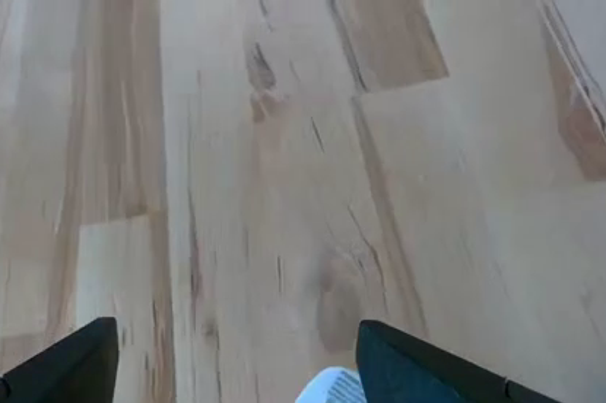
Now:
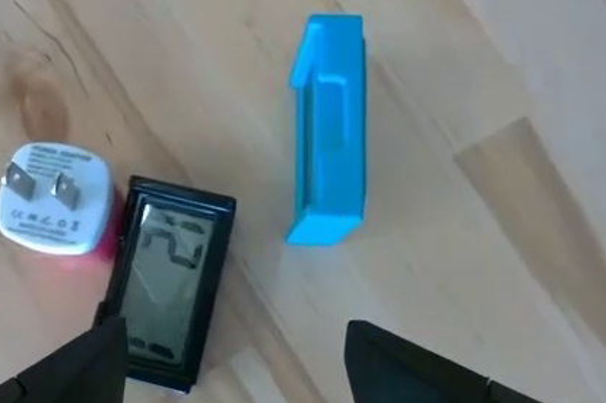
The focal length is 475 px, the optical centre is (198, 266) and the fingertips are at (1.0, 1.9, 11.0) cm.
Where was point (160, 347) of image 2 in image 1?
out of view
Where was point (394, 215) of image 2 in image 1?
out of view
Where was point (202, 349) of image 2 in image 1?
out of view
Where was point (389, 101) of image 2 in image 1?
out of view
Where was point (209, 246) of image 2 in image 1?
out of view
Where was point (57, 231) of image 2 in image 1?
out of view
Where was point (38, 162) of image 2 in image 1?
[342, 388]
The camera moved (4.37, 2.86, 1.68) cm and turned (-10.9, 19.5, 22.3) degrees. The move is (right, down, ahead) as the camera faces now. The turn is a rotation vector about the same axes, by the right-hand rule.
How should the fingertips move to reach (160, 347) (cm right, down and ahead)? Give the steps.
Match in image 1: out of view, so can't triangulate
Depth ≈ 14.6 cm
Right of the camera = (x - centre x) * depth / focal length = (160 - 198) * 14.6 / 475 = -1.2 cm
Down from the camera = (y - centre y) * depth / focal length = (347 - 266) * 14.6 / 475 = 2.5 cm
From the fingertips = (right, down, depth) - fingertips = (-1.2, 2.5, 14.6) - (1.0, 1.9, 11.0) = (-2.2, 0.6, 3.6) cm
Is that point where the fingertips would close? no
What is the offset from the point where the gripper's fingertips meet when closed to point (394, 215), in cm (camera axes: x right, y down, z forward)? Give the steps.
Match in image 1: out of view, so can't triangulate
Depth ≈ 16.4 cm
Right of the camera = (x - centre x) * depth / focal length = (394 - 198) * 16.4 / 475 = 6.8 cm
Down from the camera = (y - centre y) * depth / focal length = (215 - 266) * 16.4 / 475 = -1.8 cm
From the fingertips = (right, down, depth) - fingertips = (6.8, -1.8, 16.4) - (1.0, 1.9, 11.0) = (5.8, -3.7, 5.4) cm
Is that point where the fingertips would close? no
